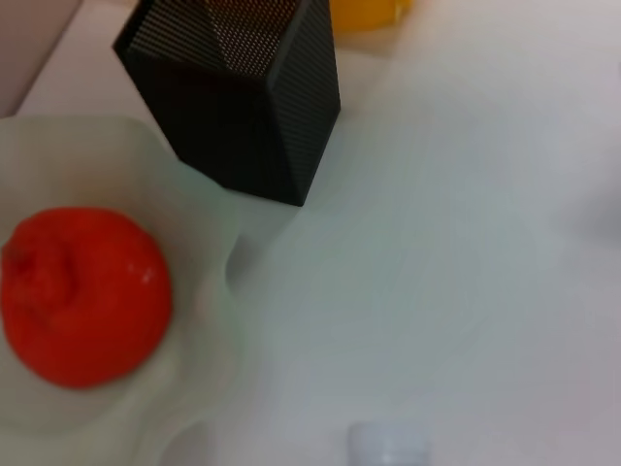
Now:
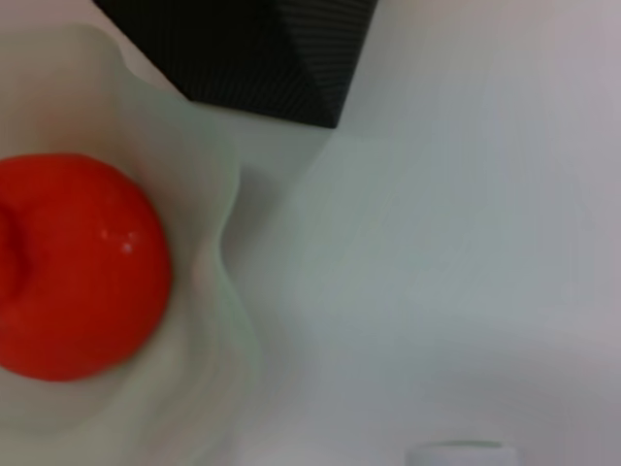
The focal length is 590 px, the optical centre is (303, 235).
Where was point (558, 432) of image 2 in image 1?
[457, 426]
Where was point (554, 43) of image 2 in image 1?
[455, 159]
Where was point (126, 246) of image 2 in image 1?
[145, 277]
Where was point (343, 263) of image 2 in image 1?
[304, 303]
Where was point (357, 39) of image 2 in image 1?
[320, 146]
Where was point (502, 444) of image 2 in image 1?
[417, 435]
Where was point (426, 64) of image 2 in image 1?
[368, 167]
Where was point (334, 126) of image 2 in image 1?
[301, 205]
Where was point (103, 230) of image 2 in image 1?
[130, 264]
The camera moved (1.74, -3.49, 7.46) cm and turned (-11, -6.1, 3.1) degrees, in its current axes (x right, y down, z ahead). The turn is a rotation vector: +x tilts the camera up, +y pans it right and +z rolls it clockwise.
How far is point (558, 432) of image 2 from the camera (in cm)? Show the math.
In image 1: (457, 426)
Lens distortion: small
Without the rotation = (457, 426) rotated by (11, 6.1, -3.1) degrees = (526, 301)
Parallax in y = 301 - 432 = -131 px
Pixels from centre = 301 - 235 = 66 px
Depth = (focal length * move down - pixels from centre * move ahead) / parallax = (590 * (-3.49) - 66 * 7.46) / (-131) = (-2059.1 - 492.36) / (-131) = -2551.46 / (-131) = 19.5 cm
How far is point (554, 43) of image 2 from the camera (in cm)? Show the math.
In image 1: (455, 159)
Lens distortion: small
Without the rotation = (455, 159) rotated by (11, 6.1, -3.1) degrees = (525, 24)
Parallax in x = 525 - 554 = -29 px
Pixels from centre = 525 - 303 = 222 px
Depth = (focal length * move right - pixels from centre * move ahead) / parallax = (590 * 1.74 - 222 * 7.46) / (-29) = (1026.6 - 1656.12) / (-29) = -629.52 / (-29) = 21.7 cm
